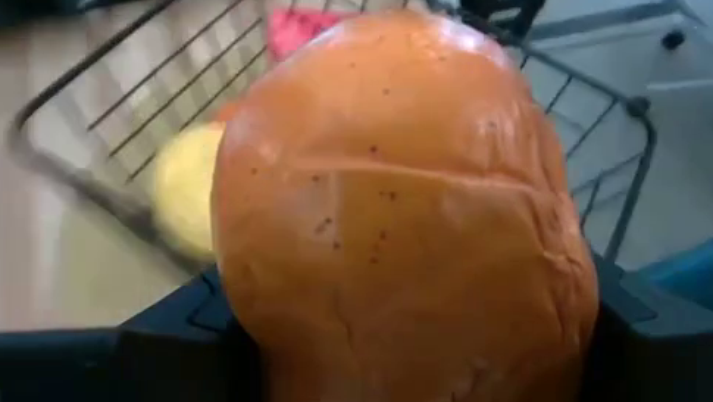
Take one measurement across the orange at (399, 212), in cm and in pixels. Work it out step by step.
Actual size ≈ 5.1 cm
Edges: (212, 212), (575, 212)
Size in the image = 575 - 212 = 363 px
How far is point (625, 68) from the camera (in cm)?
162.6
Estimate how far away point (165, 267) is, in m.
0.326
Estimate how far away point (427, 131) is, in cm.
6.1
